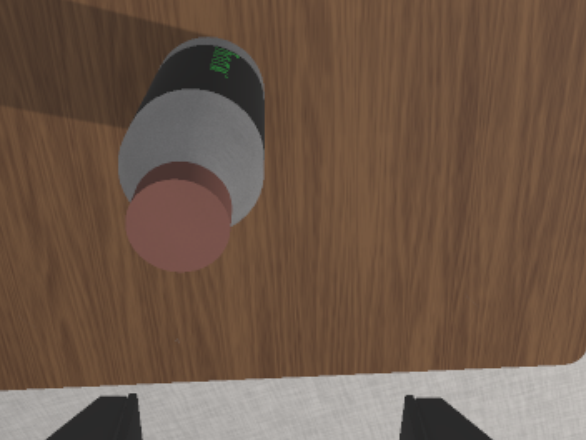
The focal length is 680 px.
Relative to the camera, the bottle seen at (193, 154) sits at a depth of 206 millimetres.
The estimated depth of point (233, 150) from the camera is 216 millimetres.
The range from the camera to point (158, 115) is 218 millimetres.
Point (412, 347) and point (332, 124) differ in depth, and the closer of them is point (332, 124).
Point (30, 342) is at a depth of 373 millimetres.
